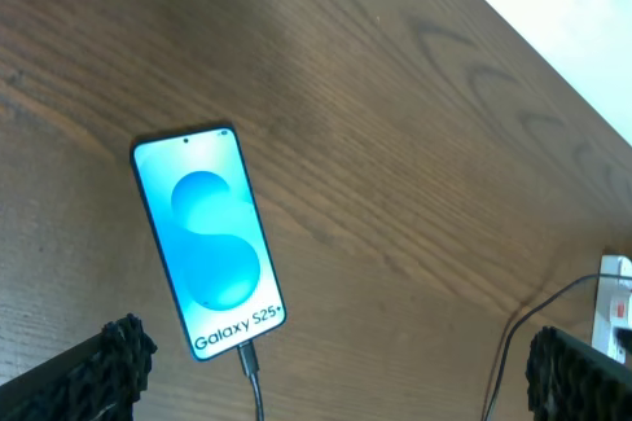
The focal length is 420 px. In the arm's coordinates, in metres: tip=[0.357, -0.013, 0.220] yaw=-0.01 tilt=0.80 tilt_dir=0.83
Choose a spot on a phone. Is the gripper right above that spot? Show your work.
Phone: at (189, 169)
Spot straight below the gripper: (142, 281)
Offset right in the picture: about 0.024 m
Offset up in the picture: about 0.078 m
Picture right, in the arm's axes = (cos(yaw), sin(yaw)) = (cos(-0.01), sin(-0.01)) = (1.000, -0.010)
Picture up, in the arm's axes = (-sin(yaw), cos(yaw)) = (0.010, 1.000)
Move = offset right * picture right + offset up * picture up = 0.024 * (1.000, -0.010) + 0.078 * (0.010, 1.000) = (0.025, 0.078) m
New position = tip + move = (0.357, -0.013) + (0.025, 0.078) = (0.382, 0.065) m
Distance to move = sqrt(0.025^2 + 0.078^2) = 0.082 m
Lined up (within 0.02 m)? 0.082 >= 0.02, so no
